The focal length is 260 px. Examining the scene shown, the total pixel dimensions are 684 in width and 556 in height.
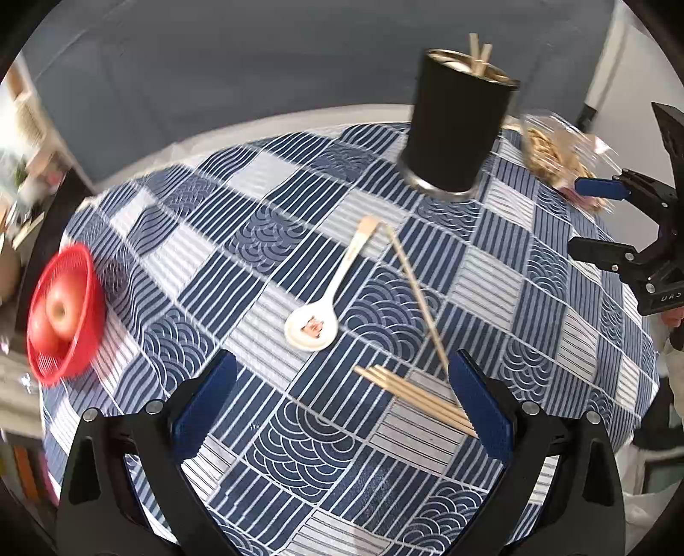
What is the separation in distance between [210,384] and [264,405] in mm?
125

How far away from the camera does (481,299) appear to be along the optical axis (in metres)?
0.235

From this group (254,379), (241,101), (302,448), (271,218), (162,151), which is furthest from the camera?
(162,151)

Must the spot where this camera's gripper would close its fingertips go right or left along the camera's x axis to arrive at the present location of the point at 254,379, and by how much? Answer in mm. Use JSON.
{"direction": "left", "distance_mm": 73}

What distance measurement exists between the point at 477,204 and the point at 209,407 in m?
0.337

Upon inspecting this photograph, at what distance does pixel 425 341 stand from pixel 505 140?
1.370 feet

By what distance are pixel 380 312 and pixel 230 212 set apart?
0.205 m

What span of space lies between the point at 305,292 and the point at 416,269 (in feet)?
0.359

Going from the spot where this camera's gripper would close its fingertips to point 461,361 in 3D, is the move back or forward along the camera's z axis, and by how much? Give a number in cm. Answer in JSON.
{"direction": "back", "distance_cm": 2.9}

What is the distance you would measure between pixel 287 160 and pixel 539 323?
1.205 ft

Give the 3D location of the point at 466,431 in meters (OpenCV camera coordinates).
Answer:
(0.108, 0.131, 0.179)

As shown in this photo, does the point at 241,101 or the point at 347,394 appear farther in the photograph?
the point at 241,101

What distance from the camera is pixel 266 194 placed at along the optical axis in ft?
0.965

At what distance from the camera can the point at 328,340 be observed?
21.2cm

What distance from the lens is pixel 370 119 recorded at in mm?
377

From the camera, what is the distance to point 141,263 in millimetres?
250

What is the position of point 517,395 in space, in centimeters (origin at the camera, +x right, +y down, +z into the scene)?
(16.7, 11.1, 19.0)

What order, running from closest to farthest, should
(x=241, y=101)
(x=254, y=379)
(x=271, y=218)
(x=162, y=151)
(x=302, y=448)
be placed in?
(x=302, y=448)
(x=254, y=379)
(x=271, y=218)
(x=241, y=101)
(x=162, y=151)

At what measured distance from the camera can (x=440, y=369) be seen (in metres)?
0.206

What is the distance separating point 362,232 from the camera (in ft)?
0.849

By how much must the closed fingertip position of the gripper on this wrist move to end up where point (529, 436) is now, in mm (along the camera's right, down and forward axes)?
(55, 11, -79)

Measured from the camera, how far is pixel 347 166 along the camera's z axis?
0.316 m

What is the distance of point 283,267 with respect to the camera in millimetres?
250

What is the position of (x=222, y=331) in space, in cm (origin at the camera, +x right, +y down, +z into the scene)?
(-10.8, 4.8, 22.1)

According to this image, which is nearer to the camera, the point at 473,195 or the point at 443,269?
the point at 443,269

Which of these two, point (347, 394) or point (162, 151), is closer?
point (347, 394)

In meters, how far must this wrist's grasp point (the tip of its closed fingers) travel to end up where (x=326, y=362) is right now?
0.088
